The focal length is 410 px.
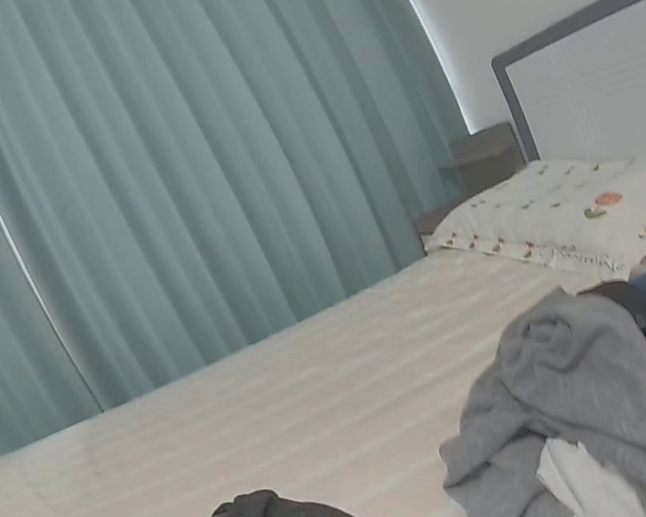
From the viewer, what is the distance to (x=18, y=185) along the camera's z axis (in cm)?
119.3

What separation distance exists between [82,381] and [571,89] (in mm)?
1783

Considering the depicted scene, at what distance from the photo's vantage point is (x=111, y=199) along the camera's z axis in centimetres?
128.2

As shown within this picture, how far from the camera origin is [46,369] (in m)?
1.250

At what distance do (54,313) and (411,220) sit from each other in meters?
1.357

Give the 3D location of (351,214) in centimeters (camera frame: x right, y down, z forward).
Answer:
(10.2, -15.5, 149.0)

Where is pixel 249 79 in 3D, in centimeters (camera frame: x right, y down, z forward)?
(-23.5, -61.9, 137.1)

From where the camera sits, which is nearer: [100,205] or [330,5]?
[100,205]

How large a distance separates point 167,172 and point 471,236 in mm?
962

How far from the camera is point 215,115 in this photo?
135.0cm

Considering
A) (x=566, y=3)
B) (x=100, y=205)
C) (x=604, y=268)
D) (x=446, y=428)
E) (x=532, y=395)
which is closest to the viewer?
(x=532, y=395)

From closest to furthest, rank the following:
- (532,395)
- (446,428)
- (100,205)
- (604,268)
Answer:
1. (532,395)
2. (446,428)
3. (604,268)
4. (100,205)

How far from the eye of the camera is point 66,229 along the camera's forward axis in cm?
124.8

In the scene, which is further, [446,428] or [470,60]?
[470,60]

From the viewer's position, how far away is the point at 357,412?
0.586 m

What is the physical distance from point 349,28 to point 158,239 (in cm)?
103.5

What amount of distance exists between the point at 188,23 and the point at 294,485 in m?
1.445

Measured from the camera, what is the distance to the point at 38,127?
1.199m

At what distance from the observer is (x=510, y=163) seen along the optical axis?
4.436ft

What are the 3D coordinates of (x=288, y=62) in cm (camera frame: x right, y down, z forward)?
(-10.4, -68.6, 140.0)

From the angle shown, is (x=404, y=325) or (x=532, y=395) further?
(x=404, y=325)

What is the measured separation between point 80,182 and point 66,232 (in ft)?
0.589

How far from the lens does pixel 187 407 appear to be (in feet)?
2.769
